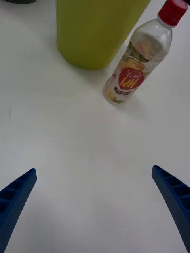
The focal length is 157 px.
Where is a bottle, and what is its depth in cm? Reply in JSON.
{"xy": [136, 63], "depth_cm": 26.1}
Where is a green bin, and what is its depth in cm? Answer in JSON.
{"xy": [93, 34], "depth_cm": 30.0}
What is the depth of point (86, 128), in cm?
31.9
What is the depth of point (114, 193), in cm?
27.8
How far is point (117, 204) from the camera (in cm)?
27.1
